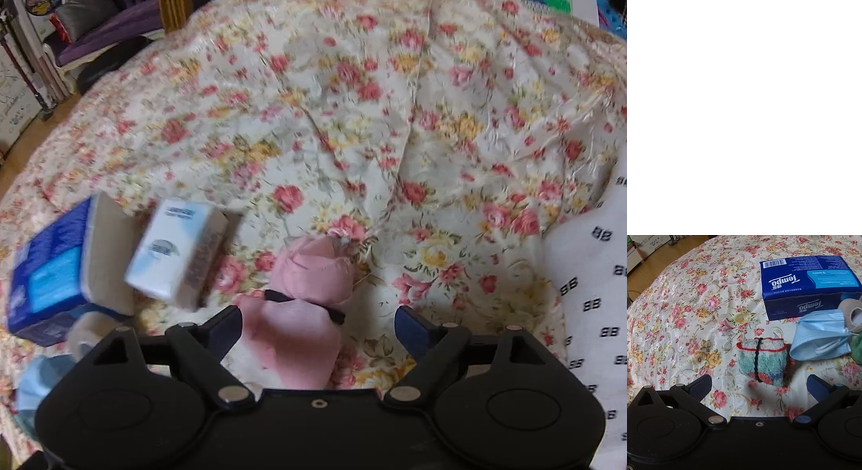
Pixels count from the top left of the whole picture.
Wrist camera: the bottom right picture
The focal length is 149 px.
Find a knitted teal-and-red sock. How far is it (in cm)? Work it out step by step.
Location: (762, 360)
Edge pixels: (737, 360), (789, 362)
Span in pixels = sqrt((789 - 737)^2 + (362 - 360)^2) = 52 px
Real span ≈ 5.8 cm
Depth = focal length * real span / span in pixels = 149 * 5.8 / 52 = 16.6 cm
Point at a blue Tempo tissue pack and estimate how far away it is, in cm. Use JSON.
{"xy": [808, 285], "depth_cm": 18.1}
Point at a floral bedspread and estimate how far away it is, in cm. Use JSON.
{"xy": [689, 307], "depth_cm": 26.3}
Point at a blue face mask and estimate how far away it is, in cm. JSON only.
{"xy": [820, 339], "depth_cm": 14.9}
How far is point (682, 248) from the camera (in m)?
1.373
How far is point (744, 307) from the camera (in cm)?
25.4
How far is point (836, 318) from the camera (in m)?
0.150
